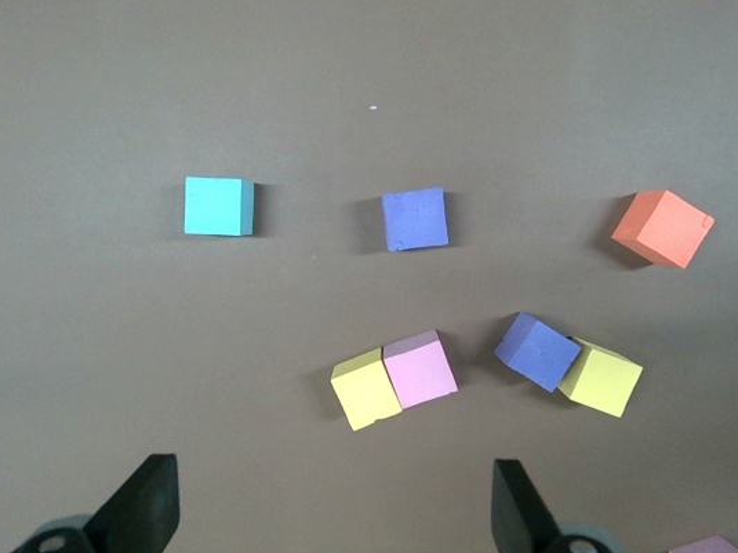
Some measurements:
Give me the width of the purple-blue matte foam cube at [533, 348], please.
~7.7 centimeters.
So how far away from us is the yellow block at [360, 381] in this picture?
~57.4 centimeters.
